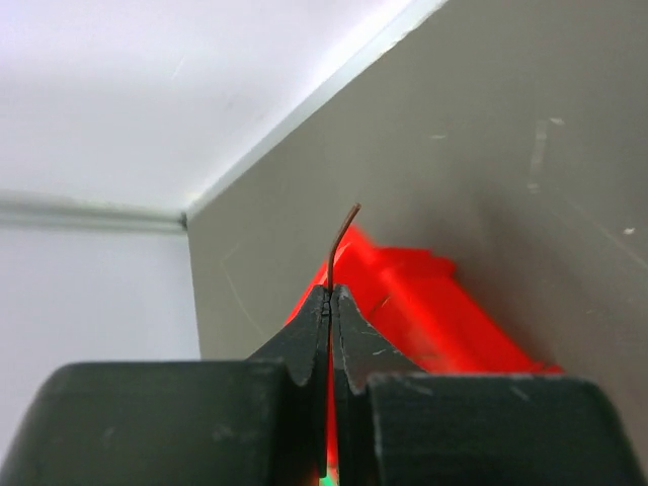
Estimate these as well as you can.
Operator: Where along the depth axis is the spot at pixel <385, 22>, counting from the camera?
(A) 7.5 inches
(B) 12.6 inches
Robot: (B)
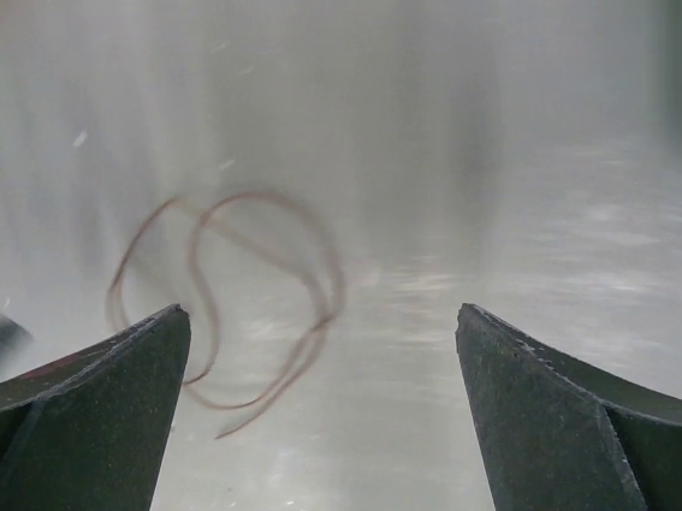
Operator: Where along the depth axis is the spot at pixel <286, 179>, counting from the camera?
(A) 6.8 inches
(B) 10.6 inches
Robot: (B)
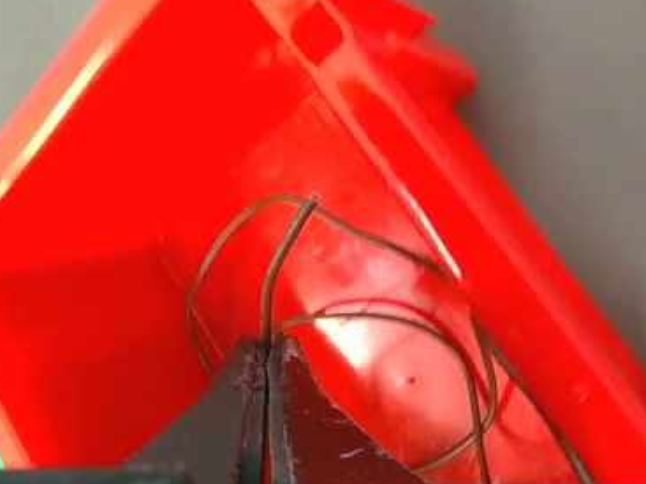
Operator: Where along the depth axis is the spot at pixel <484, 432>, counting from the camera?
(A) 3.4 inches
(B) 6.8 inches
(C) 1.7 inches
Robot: (B)
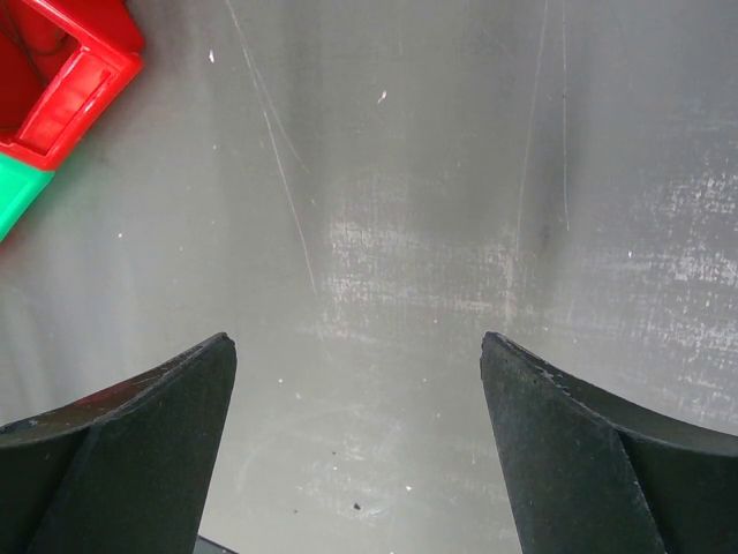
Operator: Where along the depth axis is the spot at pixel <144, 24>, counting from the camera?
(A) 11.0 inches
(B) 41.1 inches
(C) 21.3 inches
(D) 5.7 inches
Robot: (A)
